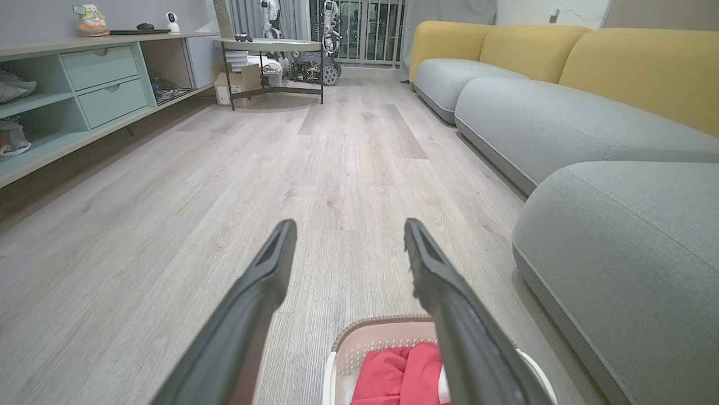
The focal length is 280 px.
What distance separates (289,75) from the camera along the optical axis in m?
3.375

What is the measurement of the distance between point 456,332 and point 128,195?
1.348m

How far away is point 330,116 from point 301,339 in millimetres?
1739

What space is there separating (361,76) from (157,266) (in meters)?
3.607

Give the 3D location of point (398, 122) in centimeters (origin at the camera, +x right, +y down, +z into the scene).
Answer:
(30.6, -52.4, 202.5)

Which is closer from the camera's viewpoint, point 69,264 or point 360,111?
point 69,264

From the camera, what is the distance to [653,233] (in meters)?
0.401

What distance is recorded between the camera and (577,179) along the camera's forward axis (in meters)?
0.561

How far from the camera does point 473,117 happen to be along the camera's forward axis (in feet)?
5.073

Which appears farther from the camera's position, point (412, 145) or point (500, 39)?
point (500, 39)

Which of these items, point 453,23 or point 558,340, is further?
point 453,23

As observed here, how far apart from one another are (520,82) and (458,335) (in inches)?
69.42

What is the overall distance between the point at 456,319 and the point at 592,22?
8.789 feet

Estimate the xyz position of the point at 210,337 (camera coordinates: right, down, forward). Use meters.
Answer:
(-0.036, 0.036, 0.067)

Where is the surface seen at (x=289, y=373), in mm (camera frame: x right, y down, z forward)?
(-132, 350, 526)

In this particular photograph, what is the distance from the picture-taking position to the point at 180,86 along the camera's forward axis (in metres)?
1.872

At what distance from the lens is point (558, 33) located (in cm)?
174.1

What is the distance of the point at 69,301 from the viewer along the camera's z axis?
0.640 metres

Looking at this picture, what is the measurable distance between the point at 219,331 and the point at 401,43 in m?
4.179

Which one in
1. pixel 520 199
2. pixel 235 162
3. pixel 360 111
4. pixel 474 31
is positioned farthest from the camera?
pixel 474 31

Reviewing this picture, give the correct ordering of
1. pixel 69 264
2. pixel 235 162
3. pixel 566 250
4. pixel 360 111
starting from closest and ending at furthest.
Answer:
1. pixel 566 250
2. pixel 69 264
3. pixel 235 162
4. pixel 360 111

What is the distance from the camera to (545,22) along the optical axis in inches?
91.11

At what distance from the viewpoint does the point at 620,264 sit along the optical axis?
16.85 inches
